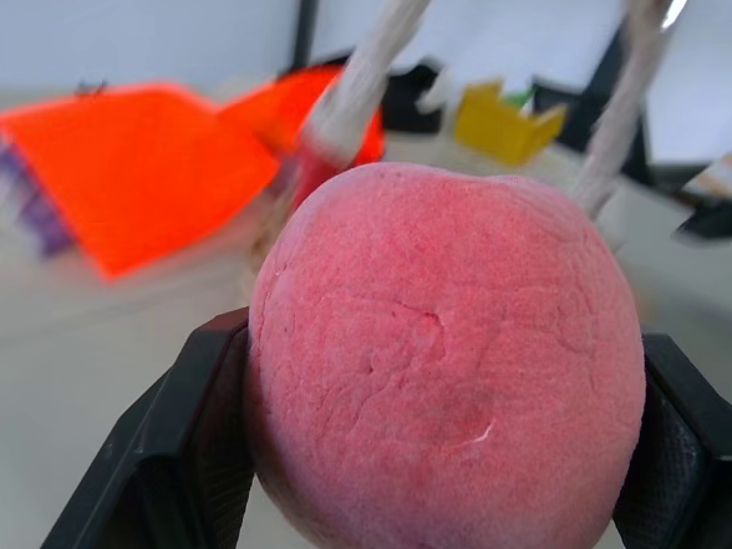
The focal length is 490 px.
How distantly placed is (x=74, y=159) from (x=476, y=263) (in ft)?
1.11

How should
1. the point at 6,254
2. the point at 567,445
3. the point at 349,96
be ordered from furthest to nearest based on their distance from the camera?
the point at 6,254 → the point at 349,96 → the point at 567,445

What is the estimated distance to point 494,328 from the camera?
6.3 centimetres

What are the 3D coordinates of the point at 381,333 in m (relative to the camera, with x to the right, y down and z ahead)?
(0.002, 0.008, 0.064)

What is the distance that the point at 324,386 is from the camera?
6.4 centimetres

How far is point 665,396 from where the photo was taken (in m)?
0.07

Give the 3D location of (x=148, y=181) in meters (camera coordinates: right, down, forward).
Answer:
(-0.155, -0.067, 0.353)

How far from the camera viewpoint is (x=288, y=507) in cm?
7.1

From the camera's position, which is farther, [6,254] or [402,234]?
[6,254]

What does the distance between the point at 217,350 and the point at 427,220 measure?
0.04 metres

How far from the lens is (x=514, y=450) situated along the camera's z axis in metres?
0.06

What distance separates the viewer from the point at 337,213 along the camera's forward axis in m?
0.07

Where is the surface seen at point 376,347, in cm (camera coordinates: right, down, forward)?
(0.1, 0.9, 6.3)

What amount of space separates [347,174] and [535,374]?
0.04m

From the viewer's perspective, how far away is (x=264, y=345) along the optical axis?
0.07 m

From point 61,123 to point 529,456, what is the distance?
0.36 metres

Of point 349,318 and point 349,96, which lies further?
point 349,96

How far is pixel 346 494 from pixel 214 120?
0.38 meters

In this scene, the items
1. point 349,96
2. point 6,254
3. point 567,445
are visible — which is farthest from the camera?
point 6,254

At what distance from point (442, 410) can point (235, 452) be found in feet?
0.10

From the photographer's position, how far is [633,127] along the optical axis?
0.24 metres

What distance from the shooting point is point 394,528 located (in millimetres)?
62

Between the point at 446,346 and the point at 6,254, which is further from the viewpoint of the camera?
the point at 6,254
